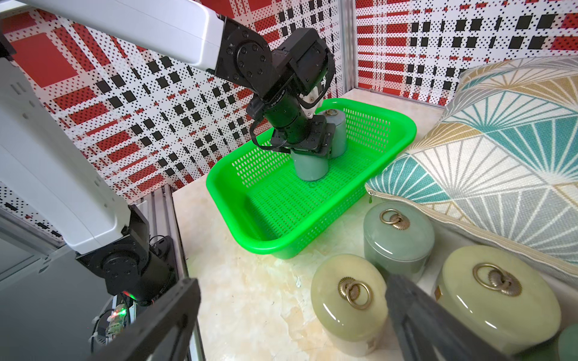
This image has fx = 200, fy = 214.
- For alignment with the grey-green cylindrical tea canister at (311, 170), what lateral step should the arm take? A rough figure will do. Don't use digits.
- Five centimetres to the right
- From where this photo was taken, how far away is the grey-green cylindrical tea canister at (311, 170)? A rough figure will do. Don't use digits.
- Forty-four centimetres
